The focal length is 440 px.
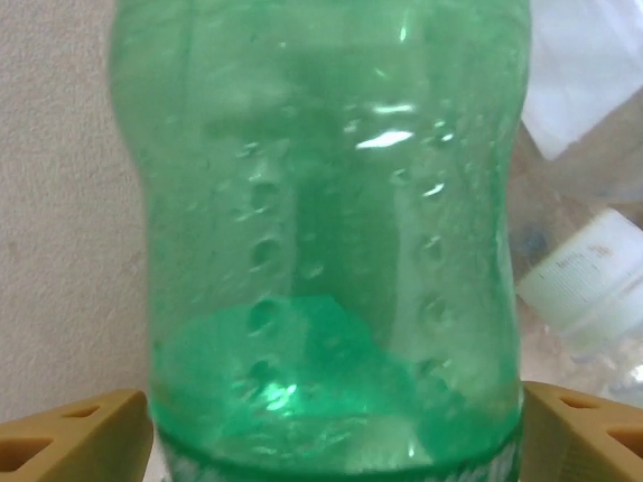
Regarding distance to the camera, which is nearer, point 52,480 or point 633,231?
point 52,480

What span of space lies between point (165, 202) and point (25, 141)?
0.110ft

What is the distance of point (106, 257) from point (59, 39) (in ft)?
0.160

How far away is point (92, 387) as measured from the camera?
10.0cm

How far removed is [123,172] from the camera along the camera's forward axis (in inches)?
3.90

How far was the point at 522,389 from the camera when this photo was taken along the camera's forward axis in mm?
85

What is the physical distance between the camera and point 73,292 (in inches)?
3.87

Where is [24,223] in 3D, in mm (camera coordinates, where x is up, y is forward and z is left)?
(4, 96, 66)

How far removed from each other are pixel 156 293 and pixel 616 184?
0.124m

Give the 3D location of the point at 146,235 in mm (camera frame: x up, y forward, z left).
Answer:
(1, 100, 40)

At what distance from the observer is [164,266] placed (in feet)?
0.316

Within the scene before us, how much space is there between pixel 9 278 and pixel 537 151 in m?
0.133

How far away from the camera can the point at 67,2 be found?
9.5 cm

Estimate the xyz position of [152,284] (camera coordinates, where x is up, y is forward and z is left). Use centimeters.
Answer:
(-1.0, 10.0, 3.9)

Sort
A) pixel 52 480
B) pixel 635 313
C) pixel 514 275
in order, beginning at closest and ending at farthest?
pixel 52 480
pixel 635 313
pixel 514 275

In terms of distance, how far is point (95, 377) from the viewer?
100 millimetres

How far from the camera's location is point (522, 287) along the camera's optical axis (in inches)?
4.05

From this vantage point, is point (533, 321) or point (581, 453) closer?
point (581, 453)

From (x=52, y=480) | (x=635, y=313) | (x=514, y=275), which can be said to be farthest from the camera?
(x=514, y=275)

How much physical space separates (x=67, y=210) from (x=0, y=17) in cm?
4.3

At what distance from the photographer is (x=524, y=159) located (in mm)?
117

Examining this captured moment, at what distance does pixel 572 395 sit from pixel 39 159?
120 mm

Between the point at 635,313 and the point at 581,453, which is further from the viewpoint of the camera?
the point at 635,313
